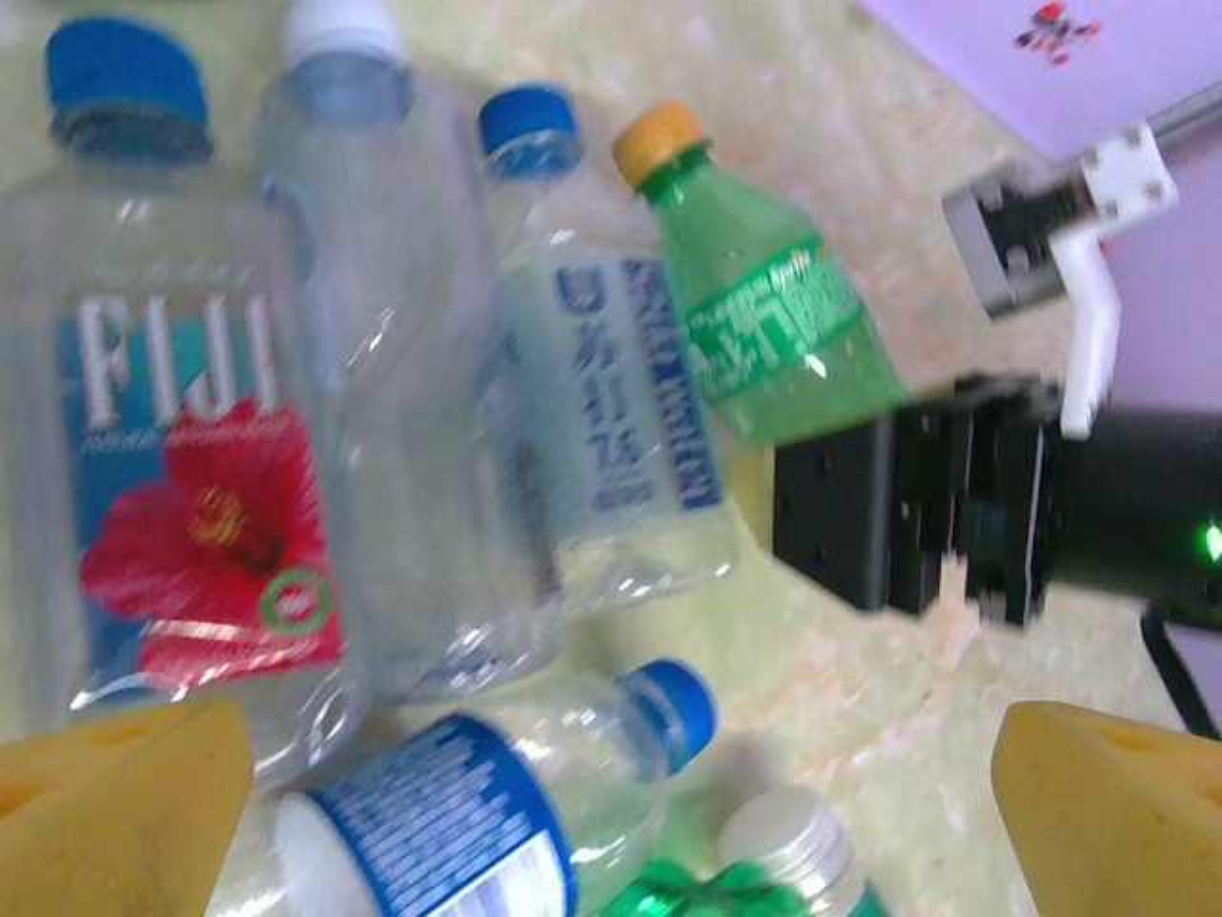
Input: If you spun the picture half a turn, which of the blue-labelled bottle at (642, 526) or the green bottle at (791, 362) would sit lower in the frame?
(A) the blue-labelled bottle
(B) the green bottle
Output: B
Input: If a claw at its widest opening fit the blue-labelled bottle at (642, 526) with no room to spare, could it pick up the yellow cap at (669, 128)?
(A) no
(B) yes
Output: B
